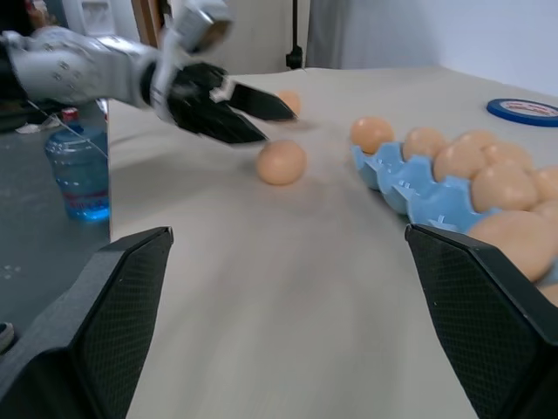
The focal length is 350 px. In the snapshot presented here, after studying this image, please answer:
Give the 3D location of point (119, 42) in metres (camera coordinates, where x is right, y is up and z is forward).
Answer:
(-0.144, 0.155, 0.318)

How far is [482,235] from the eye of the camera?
0.663 ft

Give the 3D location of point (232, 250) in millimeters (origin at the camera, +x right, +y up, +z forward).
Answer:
(-29, -29, 240)

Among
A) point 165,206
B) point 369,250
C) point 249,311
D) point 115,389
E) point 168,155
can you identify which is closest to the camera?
point 115,389

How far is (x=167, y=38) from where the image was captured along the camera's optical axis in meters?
0.32

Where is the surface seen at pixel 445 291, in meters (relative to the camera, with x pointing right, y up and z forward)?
(0.042, -0.020, 0.083)

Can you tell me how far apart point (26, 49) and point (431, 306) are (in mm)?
362

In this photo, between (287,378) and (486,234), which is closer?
(287,378)

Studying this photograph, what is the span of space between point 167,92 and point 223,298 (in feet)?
0.67

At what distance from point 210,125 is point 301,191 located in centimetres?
10.0

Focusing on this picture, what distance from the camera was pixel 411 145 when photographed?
1.036 feet

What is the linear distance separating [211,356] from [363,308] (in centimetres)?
8.9

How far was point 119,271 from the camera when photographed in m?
0.07

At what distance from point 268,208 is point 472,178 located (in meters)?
0.16

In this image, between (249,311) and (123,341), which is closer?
(123,341)

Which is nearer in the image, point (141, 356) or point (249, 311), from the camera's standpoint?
point (141, 356)

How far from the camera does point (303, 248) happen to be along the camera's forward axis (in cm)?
24.5

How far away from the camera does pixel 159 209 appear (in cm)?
28.4

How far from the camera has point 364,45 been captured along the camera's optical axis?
1071 mm

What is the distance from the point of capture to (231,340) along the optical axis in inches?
7.01

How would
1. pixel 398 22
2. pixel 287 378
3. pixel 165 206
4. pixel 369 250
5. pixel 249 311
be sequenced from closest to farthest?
1. pixel 287 378
2. pixel 249 311
3. pixel 369 250
4. pixel 165 206
5. pixel 398 22

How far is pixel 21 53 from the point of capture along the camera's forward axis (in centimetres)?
29.0

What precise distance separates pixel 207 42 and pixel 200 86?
42 mm
